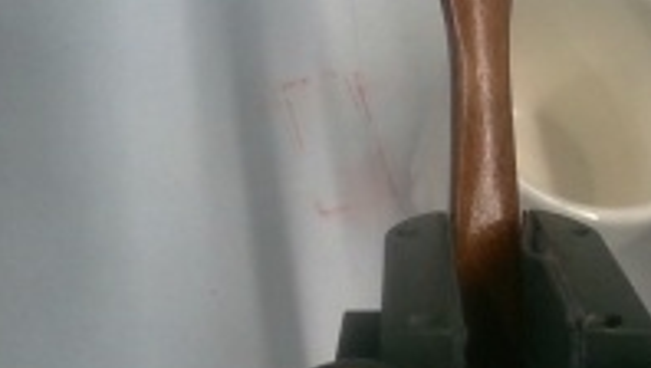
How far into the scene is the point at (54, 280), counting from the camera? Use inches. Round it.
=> About 8 in from the camera.
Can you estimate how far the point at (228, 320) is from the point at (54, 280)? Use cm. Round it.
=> Around 5 cm, point to point.
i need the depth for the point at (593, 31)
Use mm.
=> 174 mm from the camera.
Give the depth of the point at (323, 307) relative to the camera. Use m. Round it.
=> It's 0.20 m away.
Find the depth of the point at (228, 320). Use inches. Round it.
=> Estimated at 8 in.
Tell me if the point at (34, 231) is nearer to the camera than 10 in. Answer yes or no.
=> Yes.
